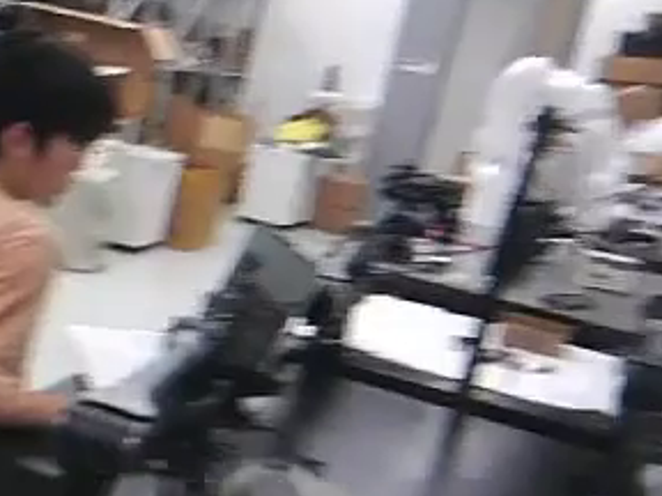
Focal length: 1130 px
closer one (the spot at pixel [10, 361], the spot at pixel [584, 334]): spot at pixel [10, 361]
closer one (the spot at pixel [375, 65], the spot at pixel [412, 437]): spot at pixel [412, 437]
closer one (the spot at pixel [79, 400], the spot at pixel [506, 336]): spot at pixel [79, 400]
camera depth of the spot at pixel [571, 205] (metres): 3.09
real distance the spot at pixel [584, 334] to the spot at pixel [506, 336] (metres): 0.24
